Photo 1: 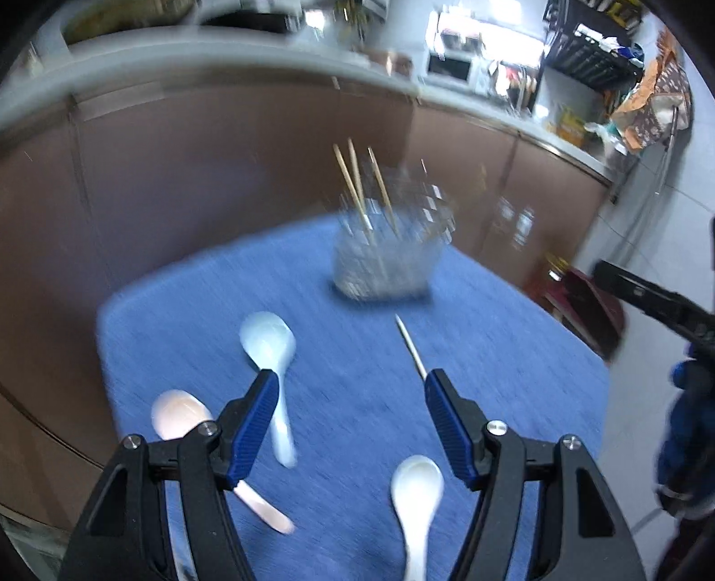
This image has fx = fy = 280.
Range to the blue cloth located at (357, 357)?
28.6 cm.
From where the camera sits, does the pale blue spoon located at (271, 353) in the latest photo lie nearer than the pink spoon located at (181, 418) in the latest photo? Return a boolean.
False
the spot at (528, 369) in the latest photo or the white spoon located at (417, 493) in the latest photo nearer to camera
The white spoon located at (417, 493) in the latest photo.
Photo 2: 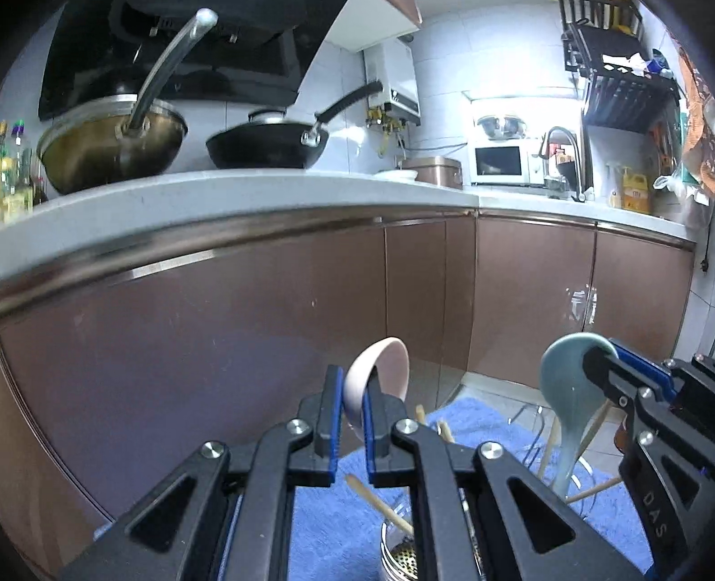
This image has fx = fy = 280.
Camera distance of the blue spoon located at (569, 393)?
11.1 cm.
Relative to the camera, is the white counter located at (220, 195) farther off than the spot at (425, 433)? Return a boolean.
True
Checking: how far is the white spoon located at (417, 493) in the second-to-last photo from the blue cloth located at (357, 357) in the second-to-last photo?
15.2 cm.
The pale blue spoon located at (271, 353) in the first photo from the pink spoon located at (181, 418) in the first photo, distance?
11.1 cm.
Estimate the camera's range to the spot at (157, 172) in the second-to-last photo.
26.6 cm.
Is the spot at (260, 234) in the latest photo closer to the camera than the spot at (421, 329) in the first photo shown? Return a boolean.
True
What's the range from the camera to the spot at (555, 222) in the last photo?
72.2 cm.
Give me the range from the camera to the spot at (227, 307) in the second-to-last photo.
30.9 cm.
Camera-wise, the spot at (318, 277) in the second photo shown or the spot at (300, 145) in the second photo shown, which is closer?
The spot at (318, 277) in the second photo shown.
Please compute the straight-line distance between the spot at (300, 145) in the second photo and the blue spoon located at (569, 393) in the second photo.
63.4 cm.
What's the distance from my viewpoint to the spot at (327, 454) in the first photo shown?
20.2 cm.
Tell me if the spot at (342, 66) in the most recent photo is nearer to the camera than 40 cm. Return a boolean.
False
